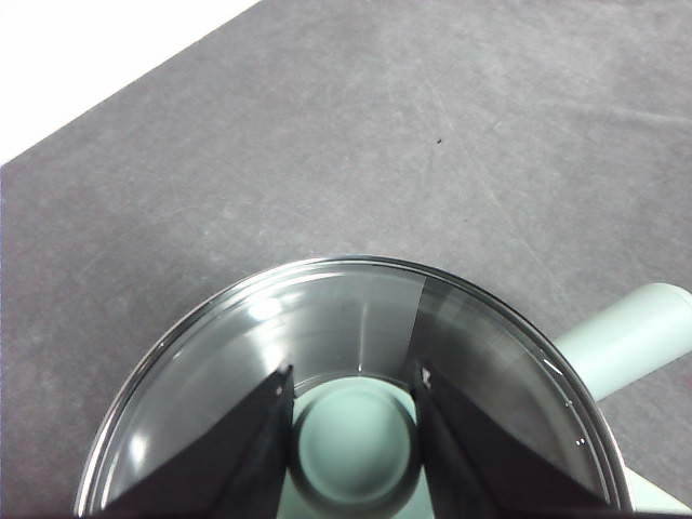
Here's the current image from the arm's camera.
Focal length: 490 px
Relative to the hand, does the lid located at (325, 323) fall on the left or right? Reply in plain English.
left

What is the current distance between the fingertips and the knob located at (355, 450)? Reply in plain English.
Close to 0.019 m.

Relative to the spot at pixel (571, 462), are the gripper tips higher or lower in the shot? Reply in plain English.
In the shot, the gripper tips appear higher than the spot at pixel (571, 462).

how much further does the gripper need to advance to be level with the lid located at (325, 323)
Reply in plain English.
0.067 m more.

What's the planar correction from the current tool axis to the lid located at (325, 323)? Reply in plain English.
You'd move 0.012 m left and 0.020 m down.

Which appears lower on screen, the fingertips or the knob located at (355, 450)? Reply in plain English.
The knob located at (355, 450) is lower in the image.

